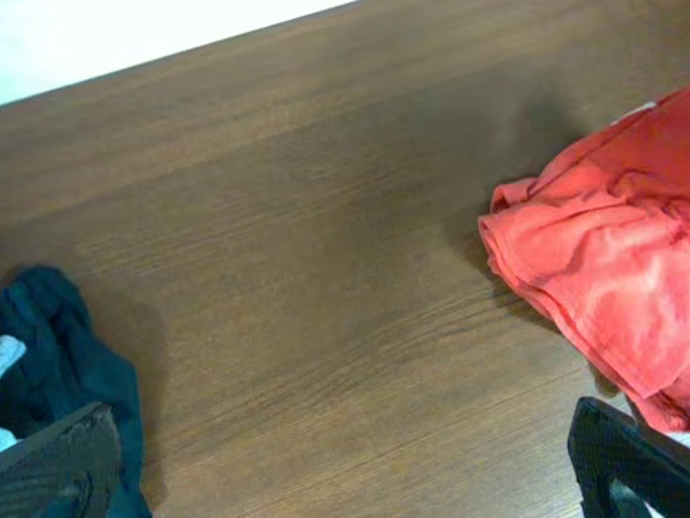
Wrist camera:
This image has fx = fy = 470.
Q: From where this photo was taken, how far away is point (654, 379)? Answer in inches.
A: Around 16.0 in.
Q: What distance separates point (154, 252) from the camera? Answer in inches.
A: Around 17.9 in.
Q: how far away is point (219, 68) from the camera in this shot
Answer in inches.
A: Around 20.8 in.
Q: Please verify whether the lens is less than 10 in from point (3, 55).
A: No.
Q: From the camera, how far is point (535, 348)? Answer in inches.
A: Around 17.1 in.
Q: I want to know how far point (173, 340) is from the camera. Answer in inches.
A: Around 16.9 in.
Q: How far back from the lens is point (38, 199)? Answer in inches.
A: Around 18.6 in.
